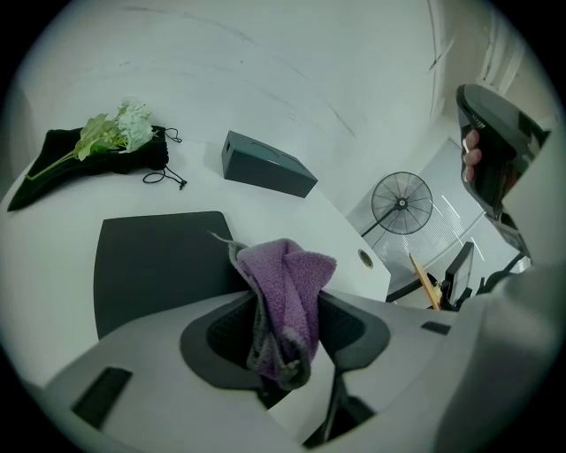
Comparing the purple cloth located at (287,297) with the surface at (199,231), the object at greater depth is the surface at (199,231).
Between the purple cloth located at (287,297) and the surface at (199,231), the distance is 119 mm.
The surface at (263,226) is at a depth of 222 mm.
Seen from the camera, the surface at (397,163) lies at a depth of 1338 mm.
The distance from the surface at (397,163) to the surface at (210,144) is 2070 mm.
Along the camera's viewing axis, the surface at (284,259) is 109 mm out.
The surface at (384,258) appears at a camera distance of 1987 mm.
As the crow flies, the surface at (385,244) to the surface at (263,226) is 2438 mm.
